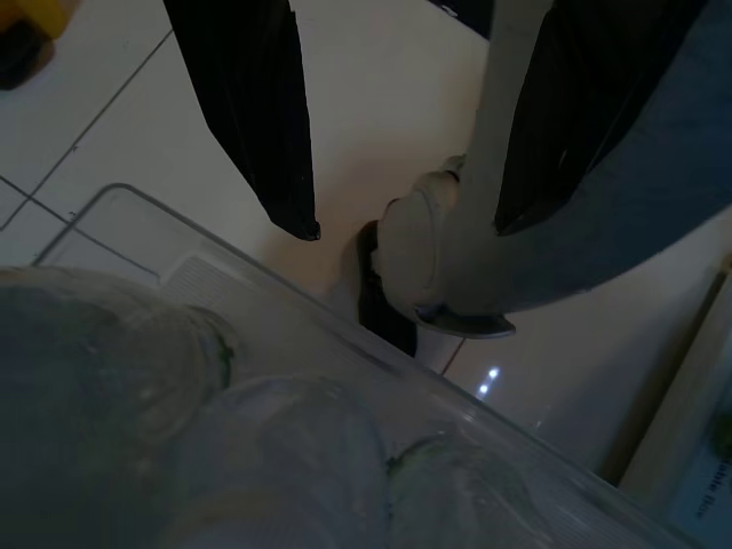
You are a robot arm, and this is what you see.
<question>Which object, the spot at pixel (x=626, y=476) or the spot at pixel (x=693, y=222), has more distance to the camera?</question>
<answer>The spot at pixel (x=626, y=476)</answer>
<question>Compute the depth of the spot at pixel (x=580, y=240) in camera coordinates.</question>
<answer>15.2 cm</answer>
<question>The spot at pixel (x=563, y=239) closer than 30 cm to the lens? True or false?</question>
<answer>True</answer>
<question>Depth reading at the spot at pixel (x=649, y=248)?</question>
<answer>14.7 cm</answer>
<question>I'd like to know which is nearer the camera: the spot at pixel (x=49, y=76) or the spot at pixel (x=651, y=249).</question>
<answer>The spot at pixel (x=651, y=249)</answer>
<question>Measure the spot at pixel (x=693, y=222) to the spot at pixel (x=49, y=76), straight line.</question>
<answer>74.1 cm</answer>
